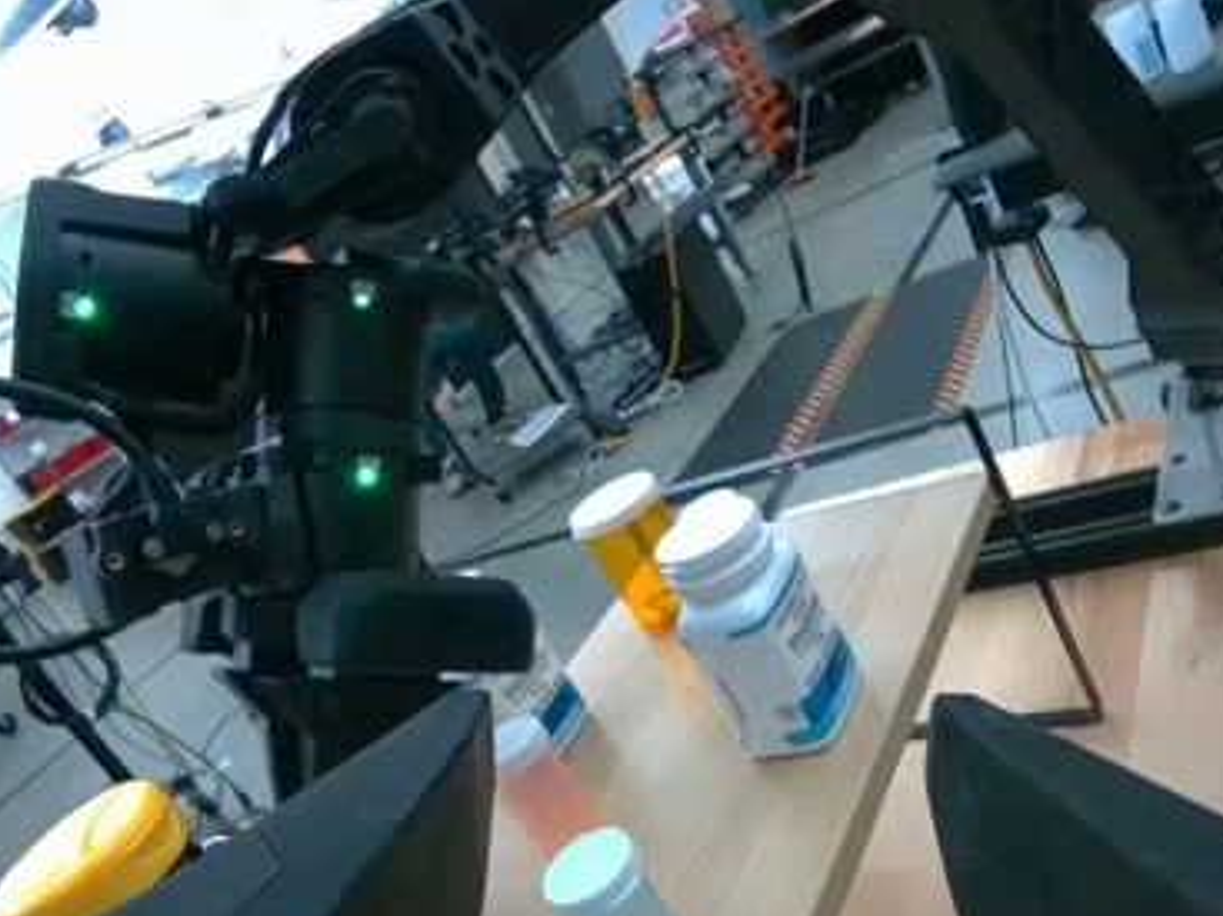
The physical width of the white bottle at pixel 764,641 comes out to 0.05 m.
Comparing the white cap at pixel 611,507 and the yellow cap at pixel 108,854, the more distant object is the white cap.
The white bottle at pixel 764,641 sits 0.35 m from the camera.
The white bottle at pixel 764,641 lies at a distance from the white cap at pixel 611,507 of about 0.16 m.
